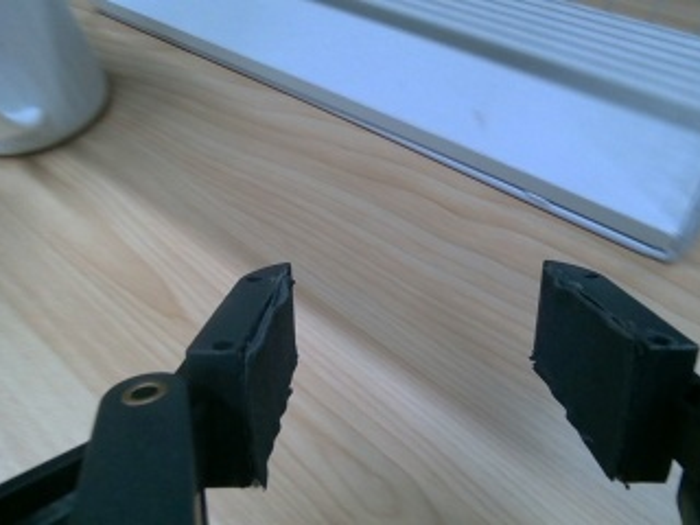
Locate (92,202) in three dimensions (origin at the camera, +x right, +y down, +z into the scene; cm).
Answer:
(-12.0, -2.8, 22.9)

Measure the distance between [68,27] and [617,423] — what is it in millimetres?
279

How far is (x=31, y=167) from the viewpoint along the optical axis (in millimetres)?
247

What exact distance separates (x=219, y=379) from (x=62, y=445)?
0.127 m

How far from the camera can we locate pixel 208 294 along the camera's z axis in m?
0.192

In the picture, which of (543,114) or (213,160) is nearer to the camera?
(543,114)

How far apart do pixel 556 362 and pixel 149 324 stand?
15.1cm

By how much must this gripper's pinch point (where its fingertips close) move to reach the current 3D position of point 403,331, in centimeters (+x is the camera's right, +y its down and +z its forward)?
(0.5, 1.9, 6.4)

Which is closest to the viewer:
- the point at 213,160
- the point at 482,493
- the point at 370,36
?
the point at 482,493

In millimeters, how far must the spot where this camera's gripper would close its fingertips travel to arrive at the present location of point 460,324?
71

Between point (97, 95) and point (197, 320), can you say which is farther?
point (97, 95)

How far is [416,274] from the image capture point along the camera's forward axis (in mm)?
191

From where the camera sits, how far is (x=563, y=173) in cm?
19.7

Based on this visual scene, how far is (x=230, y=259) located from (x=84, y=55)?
14.1 centimetres

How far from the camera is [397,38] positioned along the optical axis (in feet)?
0.879

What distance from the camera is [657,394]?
0.067m

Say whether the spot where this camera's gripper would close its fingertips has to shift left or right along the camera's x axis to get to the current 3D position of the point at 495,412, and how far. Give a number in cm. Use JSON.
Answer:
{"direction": "right", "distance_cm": 3.3}

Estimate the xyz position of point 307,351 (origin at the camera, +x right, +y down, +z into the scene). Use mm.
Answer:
(-15, 32, 174)

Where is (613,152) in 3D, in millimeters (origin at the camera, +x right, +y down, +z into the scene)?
(116, -49, 202)

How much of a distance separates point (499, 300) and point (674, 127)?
12.2 centimetres

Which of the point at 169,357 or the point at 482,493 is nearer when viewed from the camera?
the point at 482,493

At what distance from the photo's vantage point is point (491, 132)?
216 mm

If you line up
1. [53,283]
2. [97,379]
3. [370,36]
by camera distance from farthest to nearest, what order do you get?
[370,36], [53,283], [97,379]

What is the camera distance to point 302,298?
0.188 m

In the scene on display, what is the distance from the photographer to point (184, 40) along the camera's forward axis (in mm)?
297

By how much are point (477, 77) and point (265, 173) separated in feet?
0.390

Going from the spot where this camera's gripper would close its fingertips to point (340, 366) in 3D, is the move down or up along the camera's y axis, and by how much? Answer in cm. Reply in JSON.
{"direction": "down", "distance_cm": 3.0}
